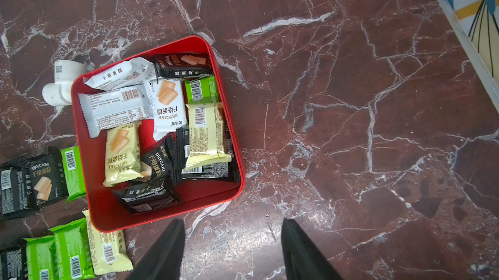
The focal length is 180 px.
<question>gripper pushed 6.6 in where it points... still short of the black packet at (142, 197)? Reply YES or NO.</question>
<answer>NO</answer>
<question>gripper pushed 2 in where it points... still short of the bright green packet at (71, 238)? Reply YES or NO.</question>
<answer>YES</answer>
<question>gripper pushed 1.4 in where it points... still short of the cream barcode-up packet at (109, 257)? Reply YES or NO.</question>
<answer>YES</answer>
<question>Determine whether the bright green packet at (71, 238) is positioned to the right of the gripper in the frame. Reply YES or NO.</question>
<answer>NO</answer>
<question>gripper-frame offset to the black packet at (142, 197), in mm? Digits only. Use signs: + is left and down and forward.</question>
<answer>[+111, +90, +102]</answer>
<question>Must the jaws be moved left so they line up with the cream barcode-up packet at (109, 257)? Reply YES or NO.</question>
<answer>YES</answer>
